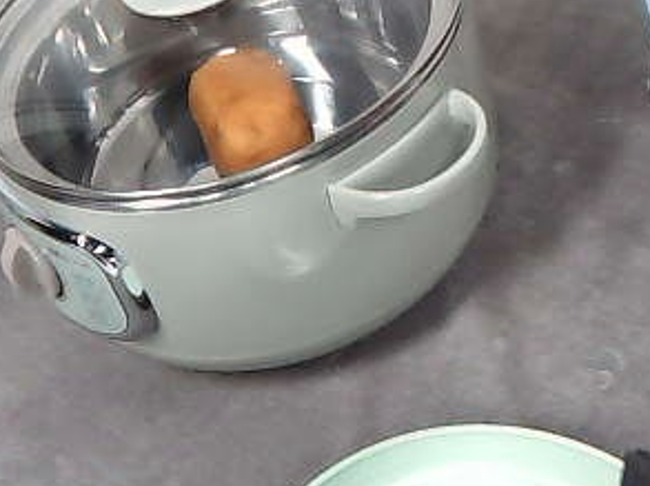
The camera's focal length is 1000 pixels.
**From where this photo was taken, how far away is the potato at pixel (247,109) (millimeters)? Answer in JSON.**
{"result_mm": 484}

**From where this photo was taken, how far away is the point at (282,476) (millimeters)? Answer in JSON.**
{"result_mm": 457}

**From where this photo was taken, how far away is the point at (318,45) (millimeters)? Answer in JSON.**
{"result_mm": 562}

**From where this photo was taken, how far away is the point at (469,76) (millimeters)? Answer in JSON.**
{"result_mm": 438}

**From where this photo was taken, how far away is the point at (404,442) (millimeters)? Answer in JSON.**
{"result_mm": 426}

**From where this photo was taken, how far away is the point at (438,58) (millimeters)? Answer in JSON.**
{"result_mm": 419}

